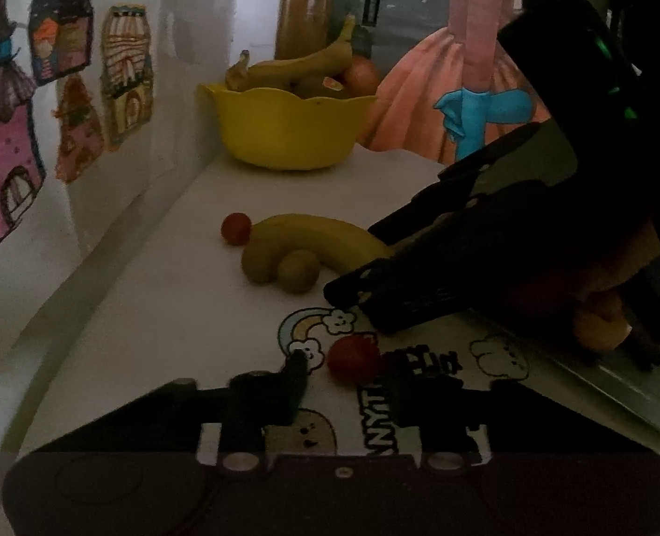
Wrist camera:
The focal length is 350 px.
**How far is the banana at (312, 236) from me, looking through this camera?
[a] 0.369 metres
[b] 0.569 metres
[c] 0.239 metres
[d] 0.155 metres**
c

**How much distance separates the camera from the small red tomato at (353, 359)?
[a] 0.055 metres
[b] 0.093 metres
[c] 0.032 metres
[d] 0.158 metres**
d

**At what distance from the camera does the bowl at (289, 133) appear?
[a] 0.347 metres
[b] 0.200 metres**
a

**How far away from the viewer does the brown cylinder at (312, 7) sit?
[a] 0.725 metres
[b] 0.411 metres**
b

**how far the bowl at (289, 133) from pixel (422, 58)
[a] 0.842 metres
[b] 1.432 metres
[c] 2.436 metres
[d] 0.495 metres**
d

